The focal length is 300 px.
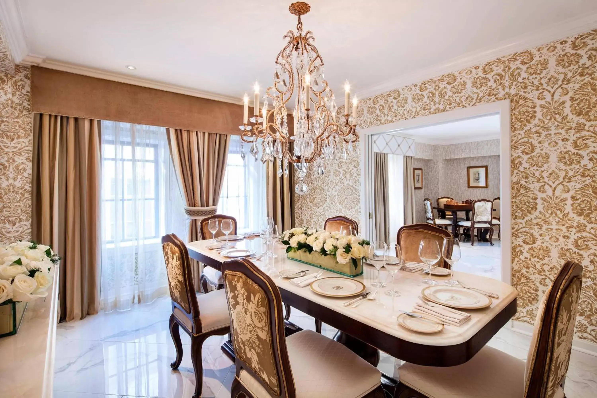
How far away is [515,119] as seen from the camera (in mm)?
2502

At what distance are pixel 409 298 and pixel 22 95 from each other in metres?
3.54

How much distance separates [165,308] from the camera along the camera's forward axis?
3221 millimetres

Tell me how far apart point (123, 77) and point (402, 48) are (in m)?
2.73

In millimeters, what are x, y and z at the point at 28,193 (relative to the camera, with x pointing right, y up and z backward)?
(-2455, 48, -2703)

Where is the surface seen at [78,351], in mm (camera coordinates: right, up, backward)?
(-1755, -1222, -2379)

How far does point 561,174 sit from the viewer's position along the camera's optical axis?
7.54 feet

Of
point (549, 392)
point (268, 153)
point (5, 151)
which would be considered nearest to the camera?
point (549, 392)

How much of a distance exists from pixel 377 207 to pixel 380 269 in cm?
395

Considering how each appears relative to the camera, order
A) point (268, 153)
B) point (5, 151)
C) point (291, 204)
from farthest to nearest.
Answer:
point (291, 204)
point (5, 151)
point (268, 153)

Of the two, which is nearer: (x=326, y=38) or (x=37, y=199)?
(x=326, y=38)

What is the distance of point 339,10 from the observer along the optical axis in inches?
77.2

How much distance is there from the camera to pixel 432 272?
1839 mm

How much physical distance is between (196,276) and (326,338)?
2.53 m

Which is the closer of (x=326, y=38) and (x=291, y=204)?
(x=326, y=38)

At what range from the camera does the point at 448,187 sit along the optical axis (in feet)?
27.4

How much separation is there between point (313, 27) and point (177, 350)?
253 centimetres

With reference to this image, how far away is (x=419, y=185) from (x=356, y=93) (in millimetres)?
5014

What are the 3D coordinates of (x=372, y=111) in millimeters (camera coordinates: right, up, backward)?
(891, 1047, -3578)

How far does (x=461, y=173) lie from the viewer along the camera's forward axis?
8102mm

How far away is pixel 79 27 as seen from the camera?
2.16 m

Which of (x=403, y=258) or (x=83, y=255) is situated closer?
(x=403, y=258)

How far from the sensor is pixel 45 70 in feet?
8.89
